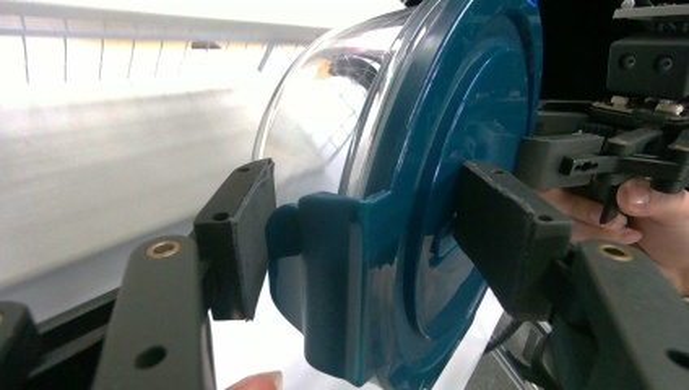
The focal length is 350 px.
the teal lid seen at (455, 163) to pixel (306, 327) straight line = 66 millimeters
pixel (229, 112) ↔ pixel (267, 142) distance = 267 millimeters
pixel (174, 223) distance from lens = 290 millimeters
the teal lid seen at (455, 163) depth estimate = 109 millimeters
pixel (229, 112) behind pixel (418, 228) (depth) = 295 millimeters
